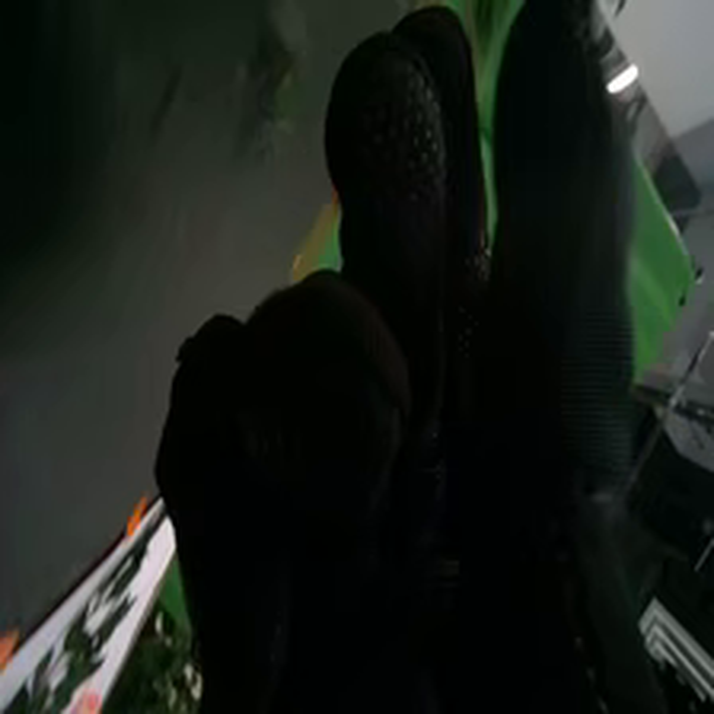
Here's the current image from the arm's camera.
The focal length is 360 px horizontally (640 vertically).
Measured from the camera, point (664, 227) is 1.30 meters away.
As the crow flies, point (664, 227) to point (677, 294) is 0.15 meters.
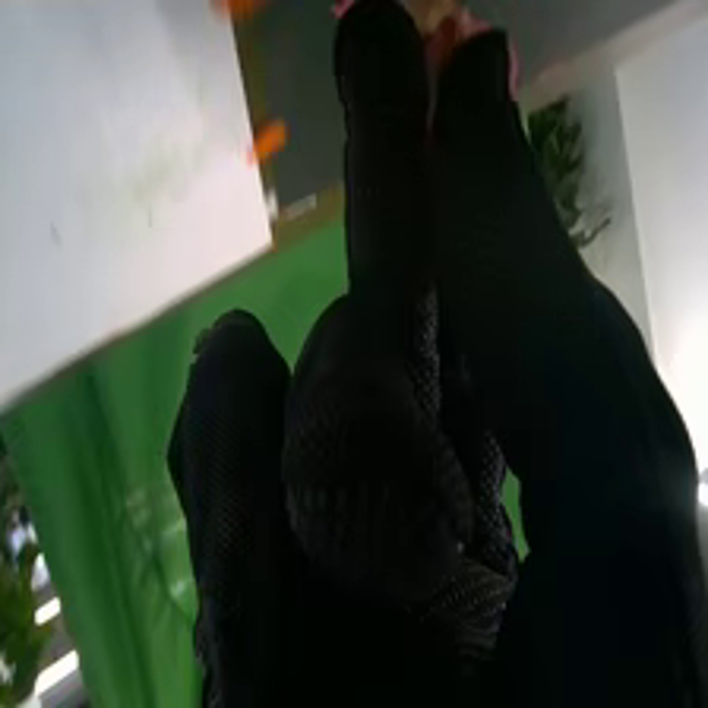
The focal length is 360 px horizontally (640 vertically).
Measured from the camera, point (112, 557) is 1.28 meters away.
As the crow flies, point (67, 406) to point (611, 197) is 3.12 meters.
